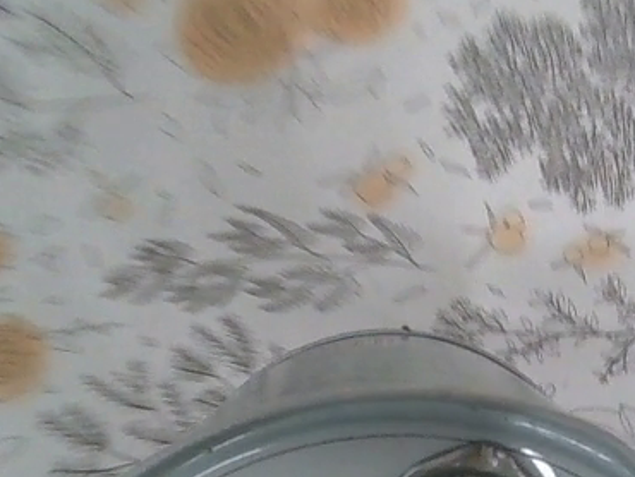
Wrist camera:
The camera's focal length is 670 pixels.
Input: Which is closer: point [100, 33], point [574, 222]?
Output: Point [574, 222] is nearer.
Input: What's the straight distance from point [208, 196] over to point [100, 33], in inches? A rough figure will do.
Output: Best guess: 3 inches.
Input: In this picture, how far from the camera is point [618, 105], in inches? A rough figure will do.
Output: Depth: 9 inches.
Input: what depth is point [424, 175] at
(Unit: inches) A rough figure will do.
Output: Point [424, 175] sits about 9 inches away.
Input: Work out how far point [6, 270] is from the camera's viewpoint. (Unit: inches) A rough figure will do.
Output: 10 inches.
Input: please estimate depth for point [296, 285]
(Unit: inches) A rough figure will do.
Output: Close to 9 inches.
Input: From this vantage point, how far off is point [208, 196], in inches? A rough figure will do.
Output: Estimated at 9 inches.
